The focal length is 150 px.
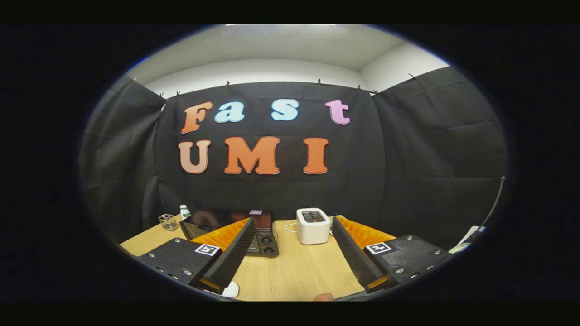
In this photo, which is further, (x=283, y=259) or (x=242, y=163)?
(x=242, y=163)

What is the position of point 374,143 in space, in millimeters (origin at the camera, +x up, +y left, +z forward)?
(216, -676, 1091)

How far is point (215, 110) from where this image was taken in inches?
38.66

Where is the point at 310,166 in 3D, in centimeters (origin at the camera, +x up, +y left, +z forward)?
(-1.1, -11.2, 102.0)

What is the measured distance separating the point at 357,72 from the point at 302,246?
2.693 m

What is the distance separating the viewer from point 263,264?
1.396 feet

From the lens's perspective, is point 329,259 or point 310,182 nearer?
point 329,259

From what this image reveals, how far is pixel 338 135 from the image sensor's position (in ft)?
3.517

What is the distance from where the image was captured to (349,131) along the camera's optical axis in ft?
3.571

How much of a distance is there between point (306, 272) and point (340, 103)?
1315mm

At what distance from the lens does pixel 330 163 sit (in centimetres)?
104.7

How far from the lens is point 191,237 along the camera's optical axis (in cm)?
41.4

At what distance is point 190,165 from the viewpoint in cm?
92.7

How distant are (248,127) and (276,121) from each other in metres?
0.211

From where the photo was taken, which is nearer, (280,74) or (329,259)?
(329,259)

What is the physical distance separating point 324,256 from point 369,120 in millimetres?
1212

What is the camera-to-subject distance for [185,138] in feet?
3.058
